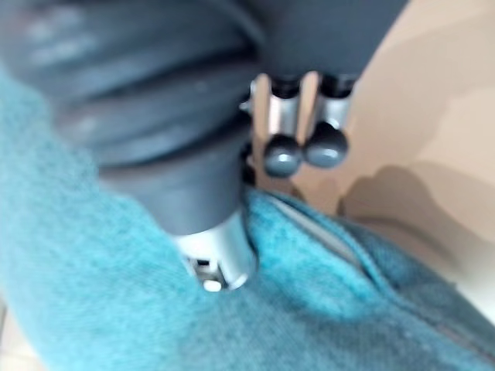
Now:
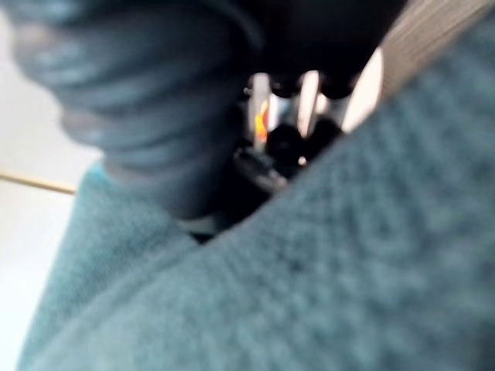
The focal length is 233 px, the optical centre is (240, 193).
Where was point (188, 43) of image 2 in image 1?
moved
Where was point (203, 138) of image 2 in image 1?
on the gripper
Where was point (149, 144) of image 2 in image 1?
moved
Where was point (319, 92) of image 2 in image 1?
on the gripper
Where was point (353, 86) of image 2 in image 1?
on the gripper
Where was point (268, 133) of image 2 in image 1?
on the gripper
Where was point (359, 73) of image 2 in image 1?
on the gripper
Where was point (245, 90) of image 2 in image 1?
on the gripper
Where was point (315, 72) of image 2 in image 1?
on the gripper
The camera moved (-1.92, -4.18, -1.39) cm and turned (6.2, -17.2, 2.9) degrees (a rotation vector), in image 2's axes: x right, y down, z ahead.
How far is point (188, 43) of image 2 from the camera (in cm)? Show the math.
In image 1: it moved, so can't triangulate
Depth by eye ≈ 5.2 cm
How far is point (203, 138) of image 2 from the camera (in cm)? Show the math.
In image 1: it moves with the camera, so can't triangulate
Depth by eye ≈ 6.8 cm
